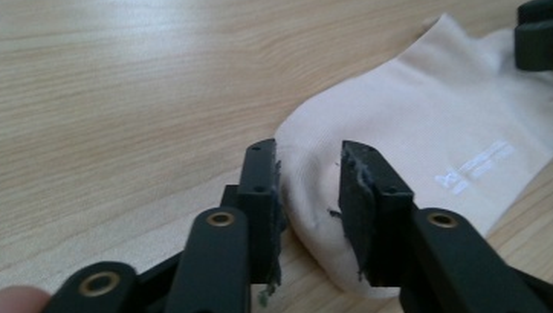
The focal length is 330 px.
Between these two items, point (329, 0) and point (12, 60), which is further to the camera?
point (329, 0)

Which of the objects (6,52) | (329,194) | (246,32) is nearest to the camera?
(329,194)

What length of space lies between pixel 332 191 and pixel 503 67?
14.3 centimetres

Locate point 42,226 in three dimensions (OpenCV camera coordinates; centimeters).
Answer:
(-6.8, 2.0, 9.5)

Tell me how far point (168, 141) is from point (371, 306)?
8.7cm

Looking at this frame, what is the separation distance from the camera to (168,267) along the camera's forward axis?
0.068m

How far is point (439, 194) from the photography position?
4.61 inches

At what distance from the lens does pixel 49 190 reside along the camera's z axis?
0.330 feet

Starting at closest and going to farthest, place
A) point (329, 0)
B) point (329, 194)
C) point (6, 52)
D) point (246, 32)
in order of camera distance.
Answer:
point (329, 194), point (6, 52), point (246, 32), point (329, 0)

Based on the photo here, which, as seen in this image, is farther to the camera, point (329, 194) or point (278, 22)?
point (278, 22)

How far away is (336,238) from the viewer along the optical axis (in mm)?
92

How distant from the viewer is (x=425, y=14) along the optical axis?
0.654 feet

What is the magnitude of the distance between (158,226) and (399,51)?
147mm

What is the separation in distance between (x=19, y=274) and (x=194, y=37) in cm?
10.9

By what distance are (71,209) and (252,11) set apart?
0.401ft

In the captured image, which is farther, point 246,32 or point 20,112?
point 246,32

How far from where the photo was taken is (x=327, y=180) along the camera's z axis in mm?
108

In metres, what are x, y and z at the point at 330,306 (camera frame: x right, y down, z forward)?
(0.017, 0.046, 0.100)

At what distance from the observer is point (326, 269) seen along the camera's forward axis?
99 mm

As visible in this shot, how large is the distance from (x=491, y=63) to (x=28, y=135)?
21.2cm

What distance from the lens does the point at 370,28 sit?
180mm

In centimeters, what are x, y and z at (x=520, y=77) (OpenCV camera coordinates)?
(13.2, -4.3, 17.9)

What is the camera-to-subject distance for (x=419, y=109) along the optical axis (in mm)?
148
